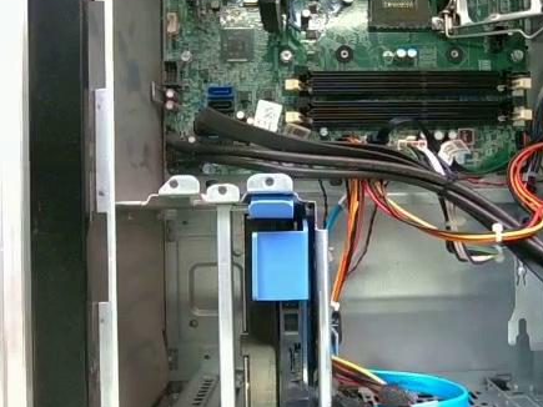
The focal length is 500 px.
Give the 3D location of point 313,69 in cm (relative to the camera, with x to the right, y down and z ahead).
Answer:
(2.9, -8.9, 32.9)

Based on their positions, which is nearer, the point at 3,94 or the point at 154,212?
the point at 154,212

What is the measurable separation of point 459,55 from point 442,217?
0.11m

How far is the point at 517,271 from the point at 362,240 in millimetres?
105

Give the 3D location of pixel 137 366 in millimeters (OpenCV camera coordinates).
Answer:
(-71, 87, 270)

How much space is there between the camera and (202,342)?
343 millimetres

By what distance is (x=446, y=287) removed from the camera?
33.9 cm

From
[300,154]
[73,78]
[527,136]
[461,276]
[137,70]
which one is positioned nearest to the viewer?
[73,78]

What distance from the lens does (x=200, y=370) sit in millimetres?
343

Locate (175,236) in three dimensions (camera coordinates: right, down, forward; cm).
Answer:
(-6.5, 2.3, 34.6)

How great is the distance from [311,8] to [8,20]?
0.21m

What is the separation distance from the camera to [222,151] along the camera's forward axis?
0.884ft

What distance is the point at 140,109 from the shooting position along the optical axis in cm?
29.3

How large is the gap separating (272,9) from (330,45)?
67 mm

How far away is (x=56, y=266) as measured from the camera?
0.18 metres

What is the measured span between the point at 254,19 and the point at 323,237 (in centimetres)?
19.5

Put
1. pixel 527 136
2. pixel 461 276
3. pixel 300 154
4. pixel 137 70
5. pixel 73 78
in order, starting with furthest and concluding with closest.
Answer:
pixel 461 276, pixel 527 136, pixel 137 70, pixel 300 154, pixel 73 78

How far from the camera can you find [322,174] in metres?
0.26

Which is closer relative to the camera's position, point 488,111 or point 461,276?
point 488,111

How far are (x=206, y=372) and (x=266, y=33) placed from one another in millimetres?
233

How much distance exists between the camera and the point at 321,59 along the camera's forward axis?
328 millimetres

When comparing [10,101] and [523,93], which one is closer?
[523,93]

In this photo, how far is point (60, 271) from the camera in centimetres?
17.6
